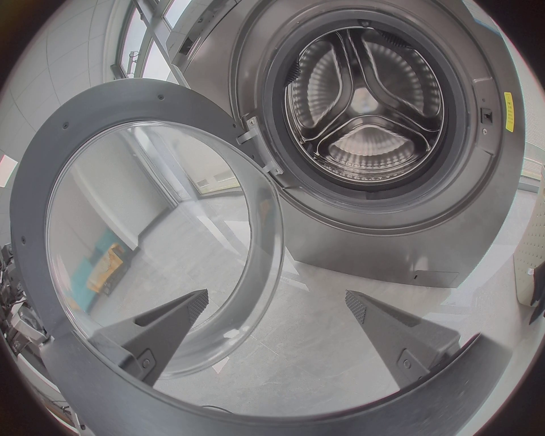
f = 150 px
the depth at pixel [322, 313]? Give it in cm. About 41.1 cm.
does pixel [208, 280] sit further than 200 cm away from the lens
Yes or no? No.
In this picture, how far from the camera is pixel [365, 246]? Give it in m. Depth: 0.326 m.
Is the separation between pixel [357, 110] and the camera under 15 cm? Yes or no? No.
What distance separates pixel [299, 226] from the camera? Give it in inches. Looks like 16.2 in.
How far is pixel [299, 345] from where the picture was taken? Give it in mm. Approximately 360 mm.
